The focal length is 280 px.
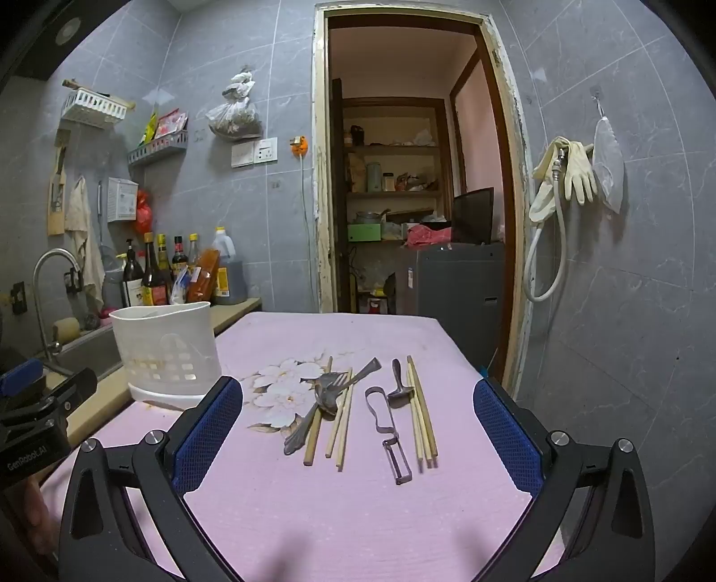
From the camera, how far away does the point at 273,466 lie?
0.210 meters

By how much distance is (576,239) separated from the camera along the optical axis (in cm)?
66.6

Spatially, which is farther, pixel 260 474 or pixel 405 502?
pixel 260 474

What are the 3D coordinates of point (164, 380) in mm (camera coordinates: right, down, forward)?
(-241, 102, 275)

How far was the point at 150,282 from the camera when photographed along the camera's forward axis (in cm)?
69.9

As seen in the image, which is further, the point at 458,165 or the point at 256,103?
the point at 458,165

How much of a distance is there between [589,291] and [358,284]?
172.6 centimetres

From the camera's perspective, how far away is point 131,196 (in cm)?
70.7

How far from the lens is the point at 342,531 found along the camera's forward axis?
5.68 inches

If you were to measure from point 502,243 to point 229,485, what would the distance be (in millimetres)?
1415

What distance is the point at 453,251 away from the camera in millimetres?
1219

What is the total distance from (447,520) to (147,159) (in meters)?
1.275

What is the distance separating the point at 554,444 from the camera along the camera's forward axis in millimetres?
57

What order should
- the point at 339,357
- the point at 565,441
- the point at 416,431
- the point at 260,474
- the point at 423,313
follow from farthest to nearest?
the point at 423,313 → the point at 339,357 → the point at 416,431 → the point at 260,474 → the point at 565,441

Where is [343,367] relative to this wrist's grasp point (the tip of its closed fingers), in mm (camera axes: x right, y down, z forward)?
(-18, 68, 282)

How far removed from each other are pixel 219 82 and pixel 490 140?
1388 millimetres

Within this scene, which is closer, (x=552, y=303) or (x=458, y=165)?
(x=552, y=303)

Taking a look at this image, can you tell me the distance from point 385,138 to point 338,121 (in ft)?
2.285

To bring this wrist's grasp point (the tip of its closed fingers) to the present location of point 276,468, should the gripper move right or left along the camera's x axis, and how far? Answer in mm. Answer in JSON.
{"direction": "left", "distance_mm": 72}

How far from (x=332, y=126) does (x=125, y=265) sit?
3.042 ft

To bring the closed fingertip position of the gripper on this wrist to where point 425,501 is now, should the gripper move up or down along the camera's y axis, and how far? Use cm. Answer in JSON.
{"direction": "down", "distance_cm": 12.1}

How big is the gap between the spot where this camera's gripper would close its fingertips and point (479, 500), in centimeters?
15.7

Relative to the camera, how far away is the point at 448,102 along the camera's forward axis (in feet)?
5.643

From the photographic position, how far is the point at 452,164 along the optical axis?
1.858 metres

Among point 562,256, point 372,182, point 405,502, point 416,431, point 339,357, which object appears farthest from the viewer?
point 372,182

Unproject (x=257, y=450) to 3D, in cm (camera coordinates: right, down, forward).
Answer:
(-9.5, 14.8, 22.9)

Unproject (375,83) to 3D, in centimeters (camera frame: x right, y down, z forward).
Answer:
(16.9, -177.7, 175.5)
